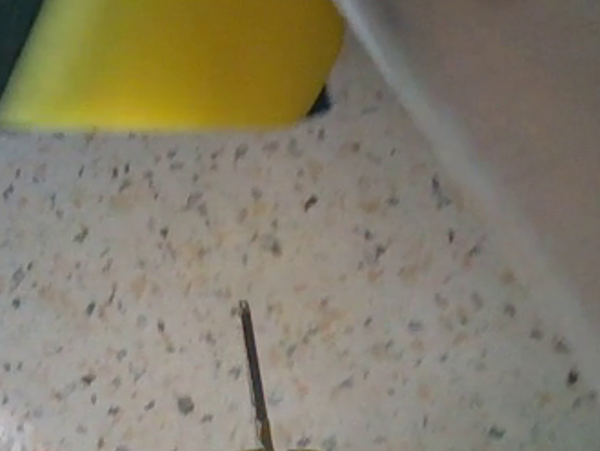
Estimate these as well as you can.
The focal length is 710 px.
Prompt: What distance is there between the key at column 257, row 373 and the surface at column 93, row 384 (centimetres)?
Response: 3.6

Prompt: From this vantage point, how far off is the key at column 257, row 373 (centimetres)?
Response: 14.1

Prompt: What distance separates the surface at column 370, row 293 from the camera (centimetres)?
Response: 14.0

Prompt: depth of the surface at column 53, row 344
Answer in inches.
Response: 6.0

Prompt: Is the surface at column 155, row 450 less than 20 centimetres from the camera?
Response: Yes.

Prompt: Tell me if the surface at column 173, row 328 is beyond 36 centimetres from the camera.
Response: No.

